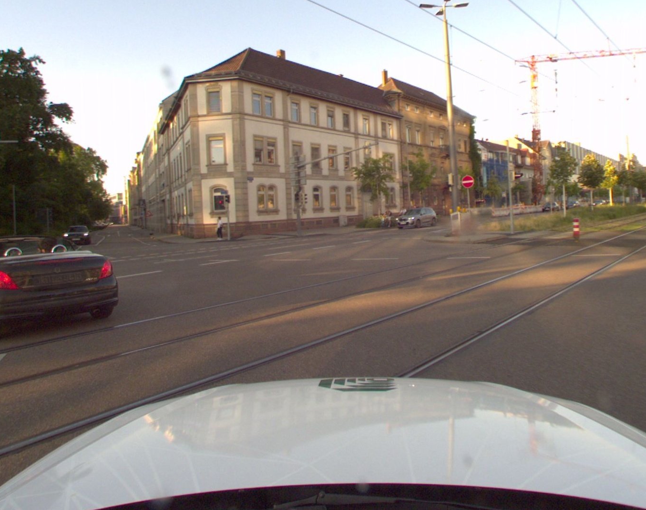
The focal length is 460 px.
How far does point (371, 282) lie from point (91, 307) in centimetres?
503

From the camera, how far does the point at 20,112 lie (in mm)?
32429

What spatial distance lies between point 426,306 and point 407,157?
4254cm

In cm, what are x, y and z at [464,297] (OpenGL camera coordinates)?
(228, -66, -742)

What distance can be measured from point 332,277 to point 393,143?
43.4 metres

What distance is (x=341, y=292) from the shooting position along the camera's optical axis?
865 cm

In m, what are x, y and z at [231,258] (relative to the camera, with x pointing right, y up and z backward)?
(-3.39, -0.09, -17.79)

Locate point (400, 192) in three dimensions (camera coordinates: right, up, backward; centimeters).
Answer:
(897, 715, -5253)

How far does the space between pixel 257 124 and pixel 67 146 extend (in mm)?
16539

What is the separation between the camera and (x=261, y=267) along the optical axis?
13718 mm

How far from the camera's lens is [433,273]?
1028 centimetres

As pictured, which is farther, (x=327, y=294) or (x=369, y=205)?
(x=369, y=205)

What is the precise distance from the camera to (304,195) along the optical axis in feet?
112

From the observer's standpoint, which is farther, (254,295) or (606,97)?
(606,97)

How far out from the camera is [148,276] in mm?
13562

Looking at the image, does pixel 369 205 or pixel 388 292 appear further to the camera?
pixel 369 205

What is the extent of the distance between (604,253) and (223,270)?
10516mm

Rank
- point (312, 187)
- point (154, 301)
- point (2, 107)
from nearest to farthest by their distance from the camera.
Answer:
point (154, 301), point (2, 107), point (312, 187)

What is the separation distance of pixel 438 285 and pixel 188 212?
3467 centimetres

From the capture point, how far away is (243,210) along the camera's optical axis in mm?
35358

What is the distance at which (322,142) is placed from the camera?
138 feet

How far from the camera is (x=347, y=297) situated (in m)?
8.06

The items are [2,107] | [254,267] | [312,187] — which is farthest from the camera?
[312,187]
